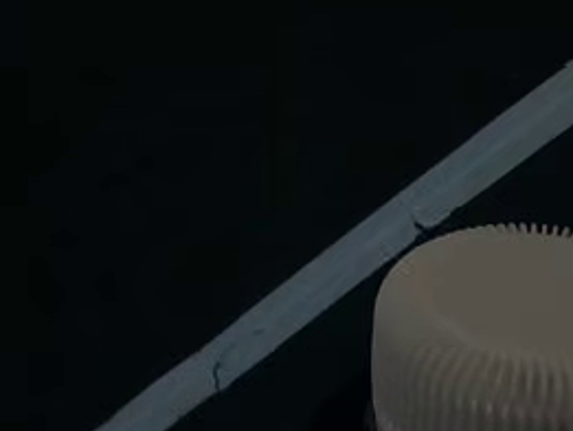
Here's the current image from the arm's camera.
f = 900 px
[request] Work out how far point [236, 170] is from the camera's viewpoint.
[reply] 63.6 cm
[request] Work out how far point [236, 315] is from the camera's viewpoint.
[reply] 65.1 cm
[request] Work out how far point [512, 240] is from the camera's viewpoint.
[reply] 8.0 cm
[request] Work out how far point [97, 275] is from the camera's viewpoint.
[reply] 66.8 cm
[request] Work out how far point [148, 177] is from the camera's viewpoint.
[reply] 65.1 cm
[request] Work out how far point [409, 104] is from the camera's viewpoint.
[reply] 60.3 cm
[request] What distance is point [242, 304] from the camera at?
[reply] 64.9 cm
